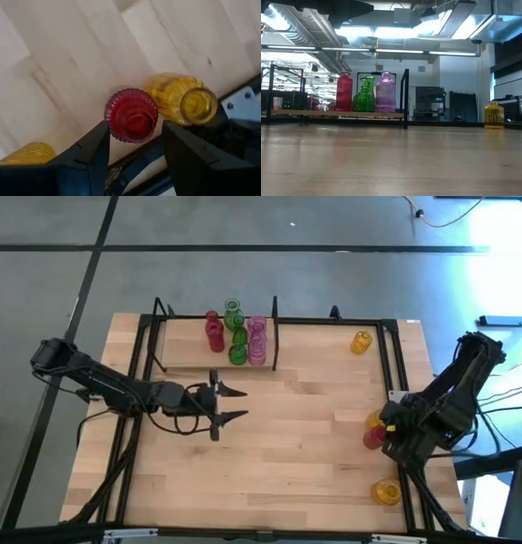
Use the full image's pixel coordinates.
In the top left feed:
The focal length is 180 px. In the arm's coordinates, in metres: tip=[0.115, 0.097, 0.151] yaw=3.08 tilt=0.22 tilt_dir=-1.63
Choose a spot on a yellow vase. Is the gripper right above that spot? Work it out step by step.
Yellow vase: at (186, 100)
Spot straight below the gripper: (134, 110)
Error right in the picture ≈ 0.051 m
Error up in the picture ≈ 0.007 m
Picture right, in the arm's axes = (cos(yaw), sin(yaw)) = (cos(3.08), sin(3.08)) = (-0.998, 0.062)
Picture up, in the arm's axes = (-sin(yaw), cos(yaw)) = (-0.062, -0.998)
Move = error right · picture right + error up · picture up = 0.051 · (-0.998, 0.062) + 0.007 · (-0.062, -0.998) = (-0.051, -0.004) m
Target = tip + move = (0.115, 0.097) + (-0.051, -0.004) = (0.064, 0.093) m
Length of the move = √((-0.051)² + (-0.004)²) = 0.051 m
Lined up (within 0.02 m)? 0.051 ≥ 0.02, so no
